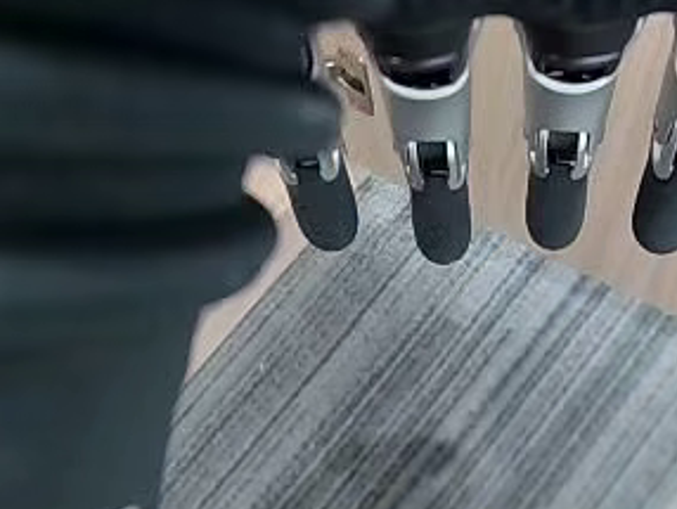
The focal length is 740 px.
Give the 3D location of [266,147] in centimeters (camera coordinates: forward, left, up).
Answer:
(6.8, 0.6, 0.9)

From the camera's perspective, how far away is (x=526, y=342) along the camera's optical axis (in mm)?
647

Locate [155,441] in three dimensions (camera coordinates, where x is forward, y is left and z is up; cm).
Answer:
(7.1, 1.7, -1.8)

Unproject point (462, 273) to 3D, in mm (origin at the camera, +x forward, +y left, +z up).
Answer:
(679, -114, -16)

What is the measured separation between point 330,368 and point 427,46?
539 millimetres

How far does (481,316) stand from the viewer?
0.662 metres

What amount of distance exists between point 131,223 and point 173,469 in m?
0.628

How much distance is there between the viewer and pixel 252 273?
0.072m

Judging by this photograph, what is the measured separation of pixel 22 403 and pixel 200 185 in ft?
0.069

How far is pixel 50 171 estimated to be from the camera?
0.171ft

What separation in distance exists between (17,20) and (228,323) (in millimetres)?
625

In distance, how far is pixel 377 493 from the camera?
2.005 ft

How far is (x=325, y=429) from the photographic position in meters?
0.639

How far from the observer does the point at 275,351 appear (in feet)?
2.208

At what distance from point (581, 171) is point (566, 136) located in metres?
0.016

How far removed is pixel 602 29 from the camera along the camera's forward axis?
0.419 feet

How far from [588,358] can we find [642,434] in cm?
8.1

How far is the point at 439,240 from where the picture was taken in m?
0.206
